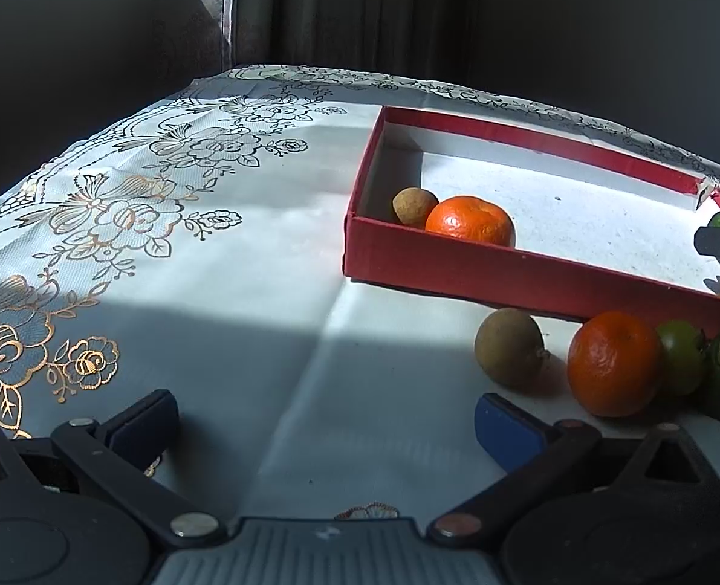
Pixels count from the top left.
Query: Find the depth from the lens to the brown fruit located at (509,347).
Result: about 16.7 centimetres
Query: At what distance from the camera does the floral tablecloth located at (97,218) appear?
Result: about 24.6 centimetres
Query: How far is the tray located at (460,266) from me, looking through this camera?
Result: about 20.4 centimetres
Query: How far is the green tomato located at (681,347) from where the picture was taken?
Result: about 15.9 centimetres
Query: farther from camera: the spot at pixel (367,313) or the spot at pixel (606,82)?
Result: the spot at pixel (606,82)
